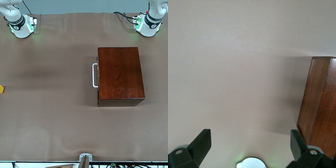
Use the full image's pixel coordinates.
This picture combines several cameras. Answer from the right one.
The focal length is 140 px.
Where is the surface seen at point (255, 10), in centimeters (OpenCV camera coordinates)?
(1.7, -32.4, 60.0)

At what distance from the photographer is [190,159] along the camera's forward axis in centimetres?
9.3

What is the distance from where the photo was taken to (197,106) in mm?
739

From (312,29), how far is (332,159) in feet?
1.957

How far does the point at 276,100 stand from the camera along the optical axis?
2.175 ft

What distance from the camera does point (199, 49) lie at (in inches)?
26.62

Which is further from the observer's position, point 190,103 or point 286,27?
point 190,103

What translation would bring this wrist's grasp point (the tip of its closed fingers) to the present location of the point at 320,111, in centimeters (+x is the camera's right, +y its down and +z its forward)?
(22.5, 2.5, 26.7)

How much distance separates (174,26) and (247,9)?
36.5cm

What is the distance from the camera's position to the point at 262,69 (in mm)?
645

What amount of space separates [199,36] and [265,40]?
12.45 inches

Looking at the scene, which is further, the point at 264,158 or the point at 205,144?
the point at 264,158

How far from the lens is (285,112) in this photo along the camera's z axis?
0.667 metres

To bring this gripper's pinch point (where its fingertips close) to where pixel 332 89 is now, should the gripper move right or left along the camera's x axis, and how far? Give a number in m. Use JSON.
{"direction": "right", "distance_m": 0.256}

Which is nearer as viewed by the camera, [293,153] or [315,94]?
[293,153]

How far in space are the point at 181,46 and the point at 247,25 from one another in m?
0.342

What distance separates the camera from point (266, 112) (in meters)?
0.684

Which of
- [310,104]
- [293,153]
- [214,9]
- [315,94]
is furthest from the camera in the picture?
[214,9]

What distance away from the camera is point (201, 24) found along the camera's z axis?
2.136 feet

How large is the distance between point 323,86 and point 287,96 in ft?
0.799

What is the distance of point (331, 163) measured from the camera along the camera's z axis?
95 mm

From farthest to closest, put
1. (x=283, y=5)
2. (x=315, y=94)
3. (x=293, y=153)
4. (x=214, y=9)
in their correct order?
(x=214, y=9), (x=283, y=5), (x=315, y=94), (x=293, y=153)

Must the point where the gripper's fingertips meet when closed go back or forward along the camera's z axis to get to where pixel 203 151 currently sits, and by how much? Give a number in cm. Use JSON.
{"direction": "back", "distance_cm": 2.8}

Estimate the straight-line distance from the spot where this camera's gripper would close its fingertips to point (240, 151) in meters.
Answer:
0.668

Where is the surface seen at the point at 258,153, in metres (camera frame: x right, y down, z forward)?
(0.036, 0.384, 0.737)

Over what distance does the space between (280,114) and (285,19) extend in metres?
0.444

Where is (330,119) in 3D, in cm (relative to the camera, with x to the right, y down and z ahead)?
(25.9, 11.6, 43.0)
